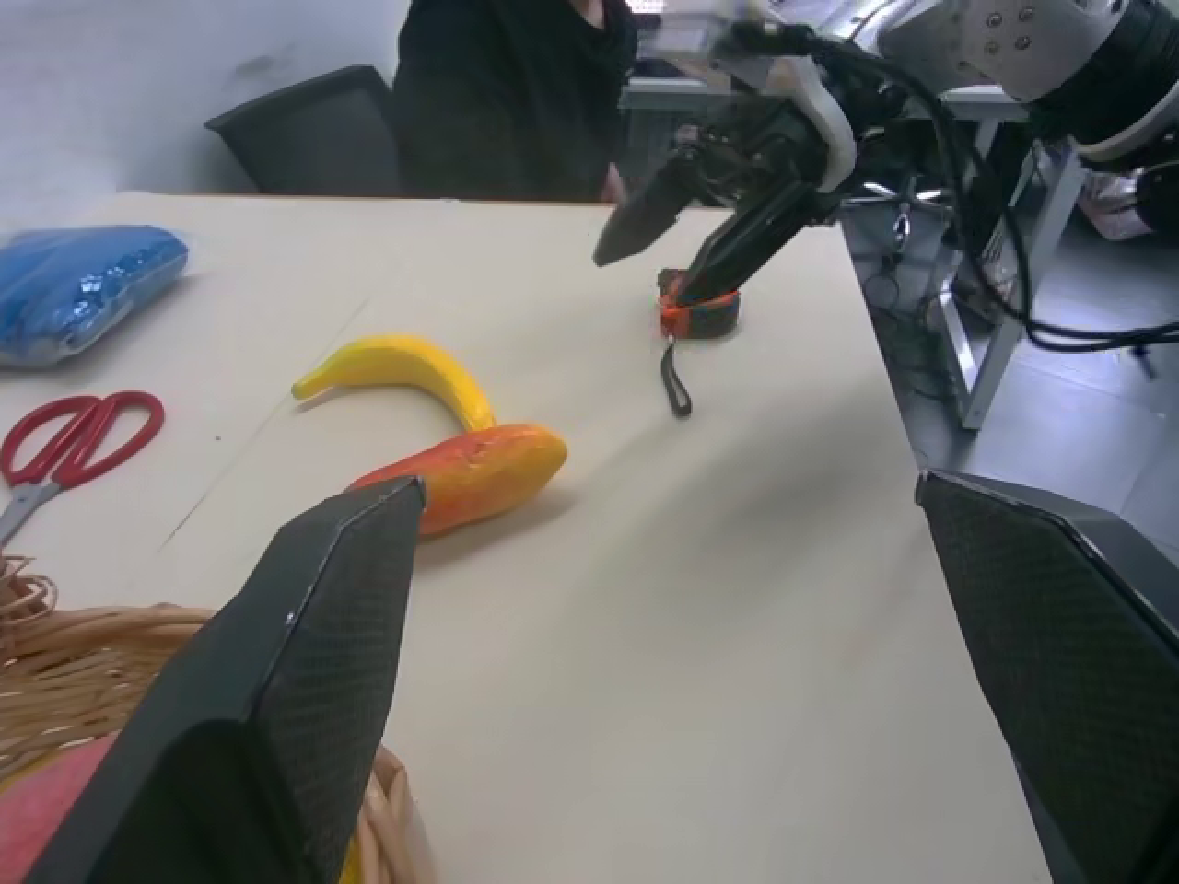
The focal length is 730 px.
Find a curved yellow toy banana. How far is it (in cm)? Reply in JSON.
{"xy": [402, 360], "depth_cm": 47.9}
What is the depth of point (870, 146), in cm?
29.7
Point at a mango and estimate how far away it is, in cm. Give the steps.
Pixel: (481, 474)
Edges: (448, 441), (474, 519)
Span in the image = √((474 - 448)² + (519 - 441)²) = 82 px
Physical span ≈ 4.1 cm
Depth = focal length × physical span / span in the image = 730 × 4.1 / 82 = 36.5 cm
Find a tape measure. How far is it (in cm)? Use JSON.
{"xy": [710, 317], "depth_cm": 51.2}
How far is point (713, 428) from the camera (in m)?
0.437
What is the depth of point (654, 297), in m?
0.579
